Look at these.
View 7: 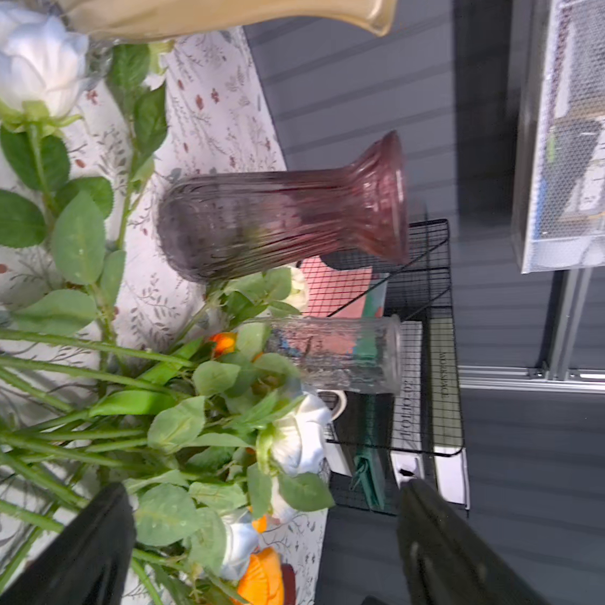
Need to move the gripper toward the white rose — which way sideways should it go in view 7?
Left
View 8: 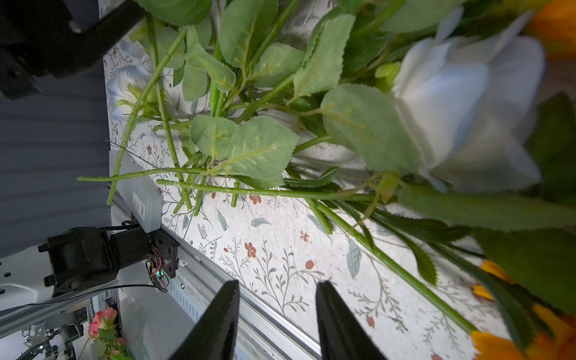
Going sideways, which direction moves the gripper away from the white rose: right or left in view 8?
Left
